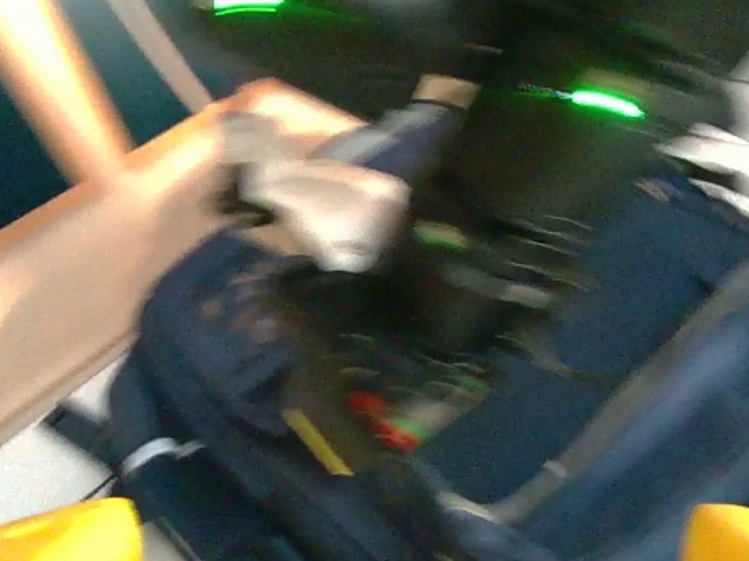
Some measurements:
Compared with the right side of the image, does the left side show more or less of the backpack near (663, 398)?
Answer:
less
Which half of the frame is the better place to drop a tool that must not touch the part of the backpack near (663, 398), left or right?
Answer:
left
